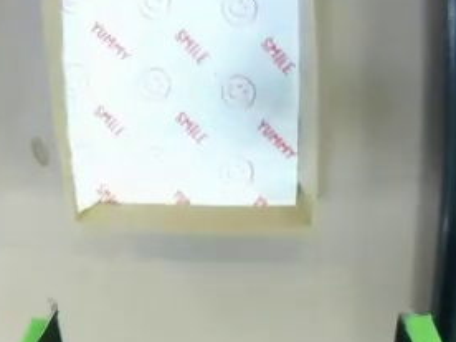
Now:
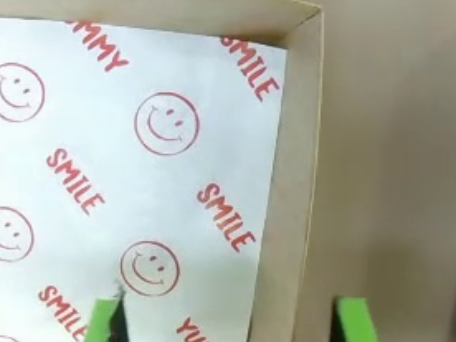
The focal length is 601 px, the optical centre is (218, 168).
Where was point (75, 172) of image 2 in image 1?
[191, 42]
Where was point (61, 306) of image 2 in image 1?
[189, 124]
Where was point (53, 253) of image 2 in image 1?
[182, 92]
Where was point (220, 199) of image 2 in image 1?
[273, 46]
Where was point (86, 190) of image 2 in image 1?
[199, 51]
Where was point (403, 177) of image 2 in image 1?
[374, 22]
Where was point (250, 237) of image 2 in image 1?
[292, 65]
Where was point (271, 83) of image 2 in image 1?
out of view
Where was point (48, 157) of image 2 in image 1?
[176, 35]
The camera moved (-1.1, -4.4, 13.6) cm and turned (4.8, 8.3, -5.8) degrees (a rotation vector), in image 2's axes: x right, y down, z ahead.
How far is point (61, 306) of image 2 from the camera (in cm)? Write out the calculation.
Match in image 1: (189, 124)
Lens distortion: too large to triangulate
Depth ≈ 17.9 cm
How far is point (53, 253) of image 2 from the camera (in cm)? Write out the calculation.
Match in image 1: (182, 92)
Lens distortion: too large to triangulate
Depth ≈ 17.4 cm
